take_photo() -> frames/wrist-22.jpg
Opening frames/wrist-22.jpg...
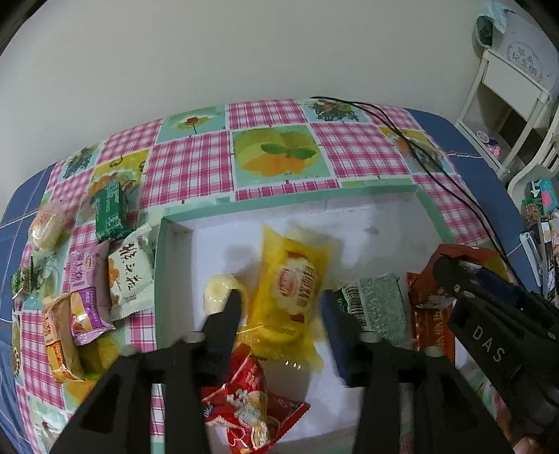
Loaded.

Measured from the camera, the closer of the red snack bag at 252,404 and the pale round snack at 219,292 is the red snack bag.
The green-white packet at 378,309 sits 15.5 cm from the camera.
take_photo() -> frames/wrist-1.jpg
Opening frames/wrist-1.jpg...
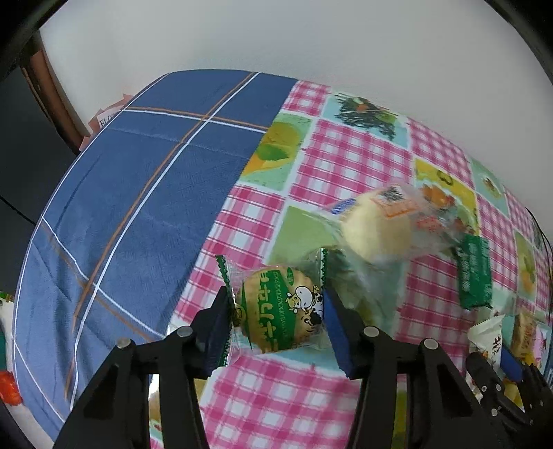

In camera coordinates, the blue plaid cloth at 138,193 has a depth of 18.0 cm.
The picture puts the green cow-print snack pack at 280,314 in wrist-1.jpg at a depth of 10.3 cm.
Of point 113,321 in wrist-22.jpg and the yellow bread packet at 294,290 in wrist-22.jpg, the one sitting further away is point 113,321 in wrist-22.jpg.
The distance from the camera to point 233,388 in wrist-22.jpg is 11.2 cm.
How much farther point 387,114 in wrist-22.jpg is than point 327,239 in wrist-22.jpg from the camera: 15.2 cm.
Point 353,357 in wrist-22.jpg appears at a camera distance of 6.8 cm.
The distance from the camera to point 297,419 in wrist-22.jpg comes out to 12.1 cm.
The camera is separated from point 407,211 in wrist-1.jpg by 12.0 cm.
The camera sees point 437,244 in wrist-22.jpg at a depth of 21.1 cm.
